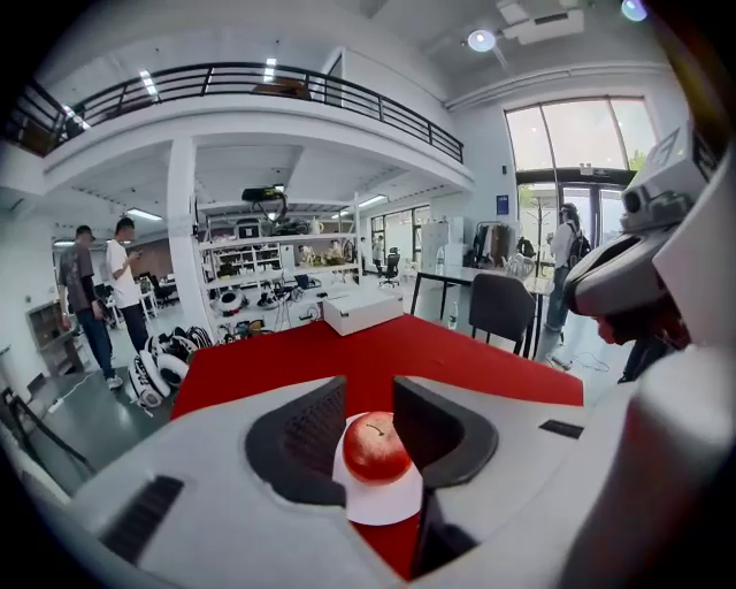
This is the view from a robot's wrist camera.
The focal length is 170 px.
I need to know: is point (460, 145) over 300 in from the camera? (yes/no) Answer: No
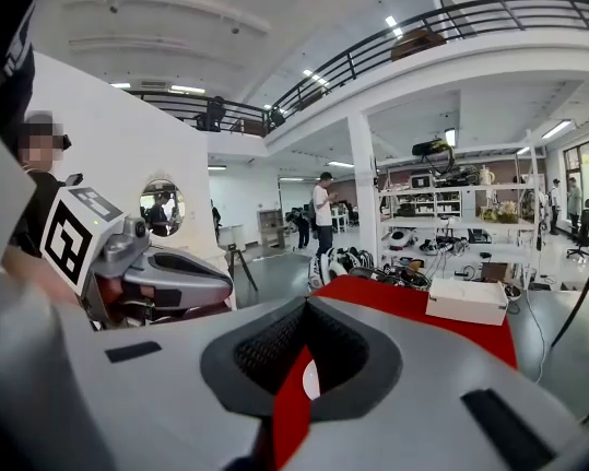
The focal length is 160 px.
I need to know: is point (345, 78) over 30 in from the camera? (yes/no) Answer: Yes
